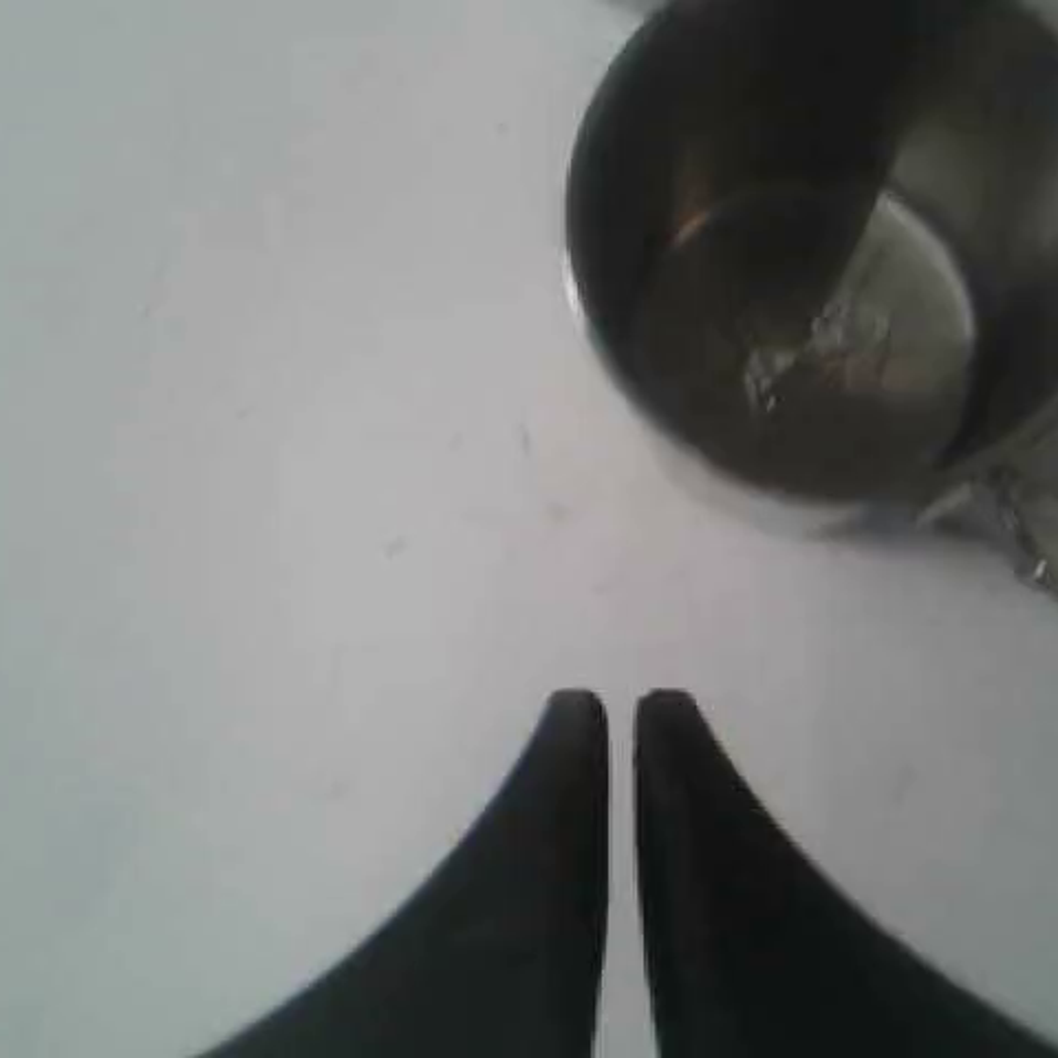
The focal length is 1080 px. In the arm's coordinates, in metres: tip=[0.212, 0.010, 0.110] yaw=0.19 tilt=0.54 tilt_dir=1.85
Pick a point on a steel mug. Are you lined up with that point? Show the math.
Steel mug: pixel (851, 265)
Spot straight below the gripper: (640, 727)
Error right in the image ≈ 0.048 m
Error up in the image ≈ 0.099 m
Image right, in the arm's axes = (cos(yaw), sin(yaw)) = (cos(0.19), sin(0.19)) = (0.982, 0.189)
Image up, in the arm's axes = (-sin(yaw), cos(yaw)) = (-0.189, 0.982)
Move = error right * image right + error up * image up = 0.048 * (0.982, 0.189) + 0.099 * (-0.189, 0.982) = (0.028, 0.106) m
Target = tip + move = (0.212, 0.010) + (0.028, 0.106) = (0.240, 0.116) m
Distance to move = sqrt(0.028^2 + 0.106^2) = 0.110 m
Lined up (within 0.02 m)? 0.110 >= 0.02, so no
